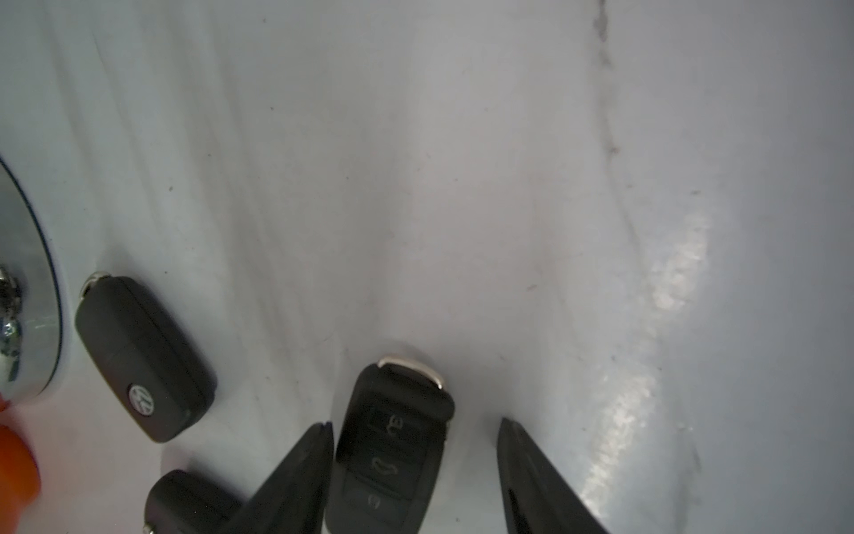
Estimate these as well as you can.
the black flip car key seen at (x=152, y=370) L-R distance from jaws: 10 centimetres left
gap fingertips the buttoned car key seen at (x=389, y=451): 1 centimetre
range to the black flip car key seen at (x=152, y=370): 12 centimetres
